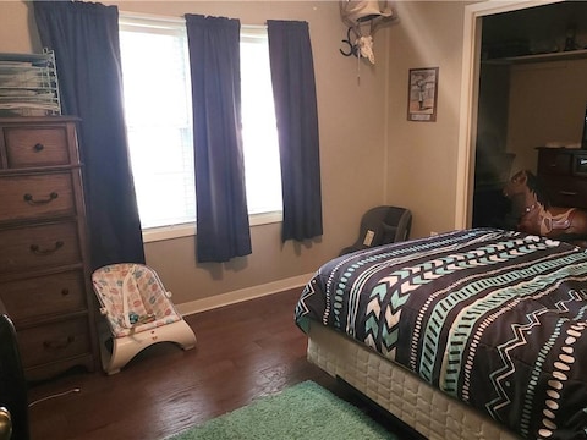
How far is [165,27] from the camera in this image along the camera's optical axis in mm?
3217

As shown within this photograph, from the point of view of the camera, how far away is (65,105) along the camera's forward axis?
2.87 m

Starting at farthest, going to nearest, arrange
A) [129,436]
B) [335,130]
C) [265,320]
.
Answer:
[335,130], [265,320], [129,436]

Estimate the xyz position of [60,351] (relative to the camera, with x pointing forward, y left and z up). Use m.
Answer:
(2.70, 1.21, -0.69)

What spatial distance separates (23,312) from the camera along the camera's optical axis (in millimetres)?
2565

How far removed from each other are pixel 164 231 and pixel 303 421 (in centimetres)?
169

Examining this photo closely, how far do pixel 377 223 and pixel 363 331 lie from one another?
7.40ft

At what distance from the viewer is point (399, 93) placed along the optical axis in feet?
13.6

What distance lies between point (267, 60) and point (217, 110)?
607 millimetres

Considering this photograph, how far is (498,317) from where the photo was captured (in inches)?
67.0

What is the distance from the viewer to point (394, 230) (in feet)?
13.6

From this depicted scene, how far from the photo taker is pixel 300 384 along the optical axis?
257cm

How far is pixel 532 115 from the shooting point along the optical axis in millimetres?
4990

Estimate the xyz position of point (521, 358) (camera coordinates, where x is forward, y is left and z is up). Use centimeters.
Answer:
(153, -72, -44)

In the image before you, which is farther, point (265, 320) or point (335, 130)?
point (335, 130)

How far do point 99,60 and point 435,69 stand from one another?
2378 millimetres

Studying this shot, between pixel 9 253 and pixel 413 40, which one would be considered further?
pixel 413 40

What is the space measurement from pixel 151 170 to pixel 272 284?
1.28 metres

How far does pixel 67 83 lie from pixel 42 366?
1517mm

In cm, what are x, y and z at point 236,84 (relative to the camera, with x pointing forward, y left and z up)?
(341, 38, 92)

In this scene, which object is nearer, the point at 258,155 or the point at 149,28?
the point at 149,28

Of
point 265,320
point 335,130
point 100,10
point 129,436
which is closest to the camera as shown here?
point 129,436

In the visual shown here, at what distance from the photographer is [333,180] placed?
411 cm
